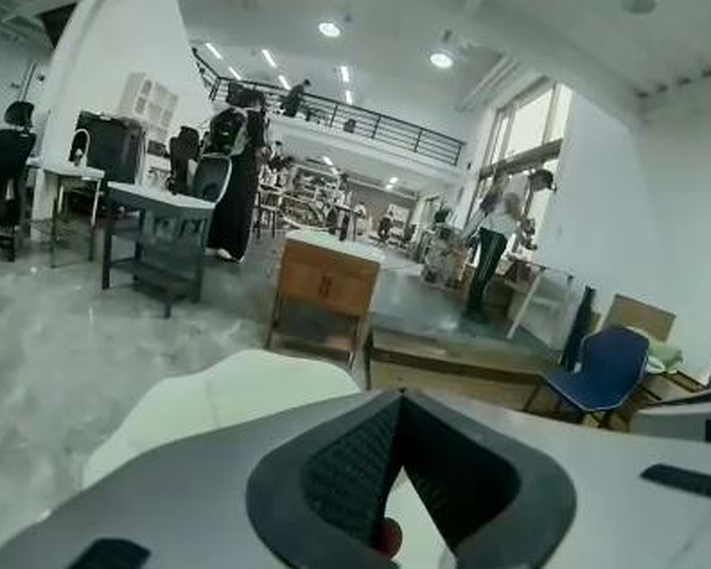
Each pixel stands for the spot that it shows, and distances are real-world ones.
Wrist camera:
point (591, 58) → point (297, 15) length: 14.9 ft
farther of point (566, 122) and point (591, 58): point (566, 122)
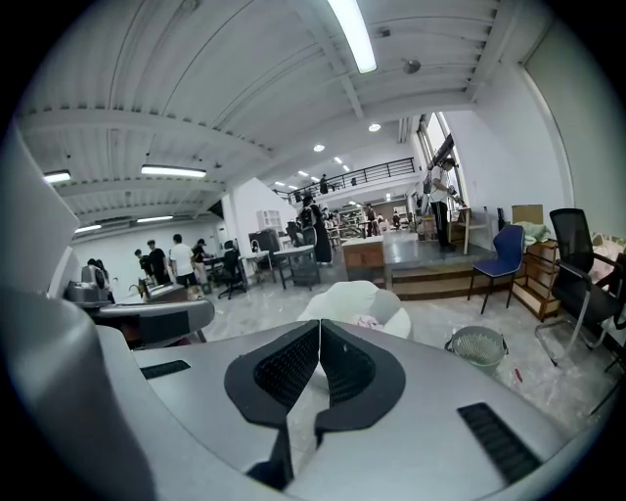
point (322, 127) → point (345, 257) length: 7.2 ft
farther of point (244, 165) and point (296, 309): point (244, 165)
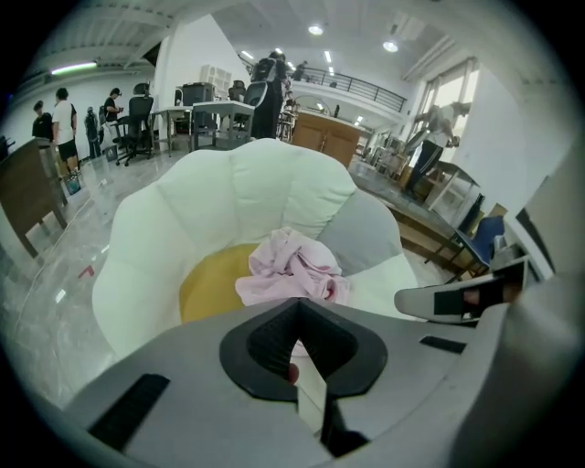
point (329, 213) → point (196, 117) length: 6.7 ft
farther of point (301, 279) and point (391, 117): point (391, 117)
